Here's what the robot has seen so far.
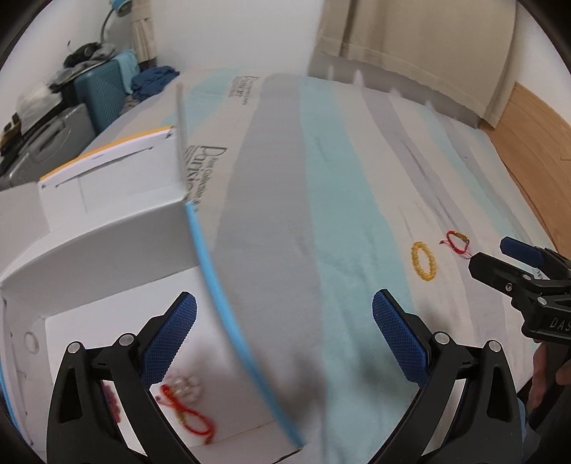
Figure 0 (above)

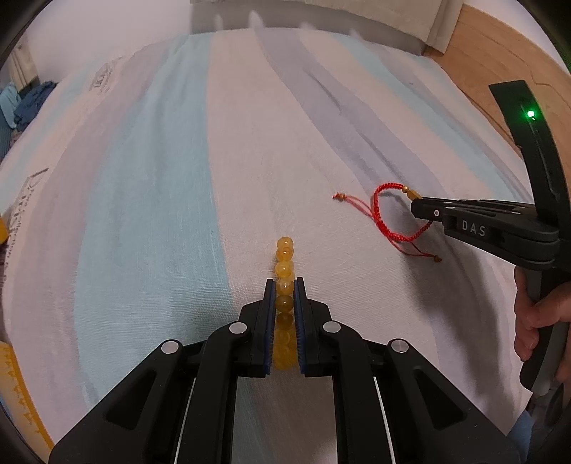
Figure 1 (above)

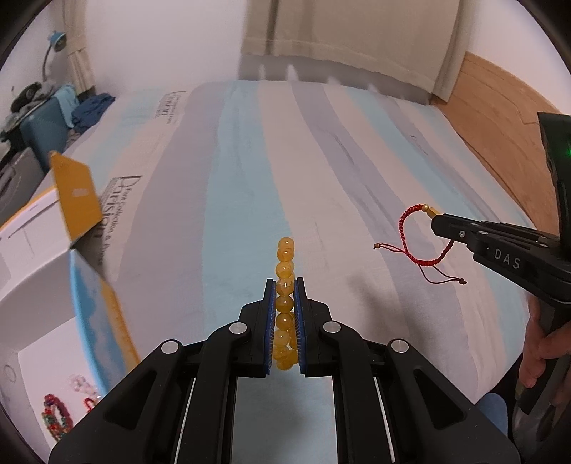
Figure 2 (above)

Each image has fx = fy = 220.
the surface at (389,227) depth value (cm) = 40.2
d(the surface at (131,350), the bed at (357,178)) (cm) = 55.6
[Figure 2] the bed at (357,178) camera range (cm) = 50.0
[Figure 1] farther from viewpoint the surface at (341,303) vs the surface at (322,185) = surface at (322,185)
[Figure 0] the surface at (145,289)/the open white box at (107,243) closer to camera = open white box at (107,243)
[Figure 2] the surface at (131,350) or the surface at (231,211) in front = surface at (131,350)
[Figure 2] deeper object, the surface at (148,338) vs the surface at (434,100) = surface at (434,100)
